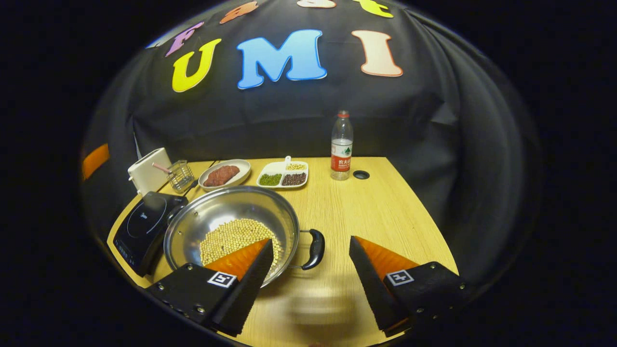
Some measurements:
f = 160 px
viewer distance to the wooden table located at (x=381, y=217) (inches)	11.9
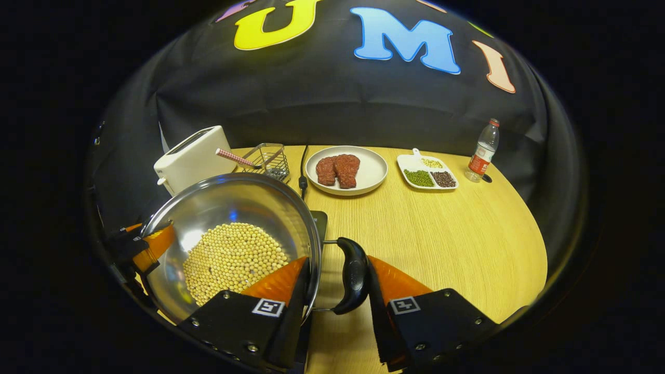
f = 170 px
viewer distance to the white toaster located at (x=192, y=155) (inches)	11.0
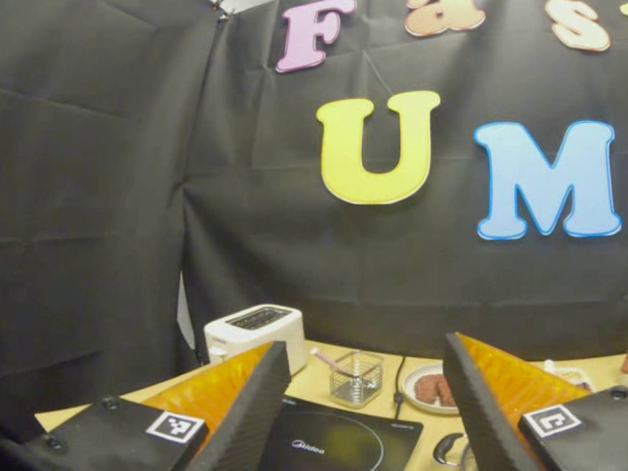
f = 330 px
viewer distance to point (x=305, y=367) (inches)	30.1
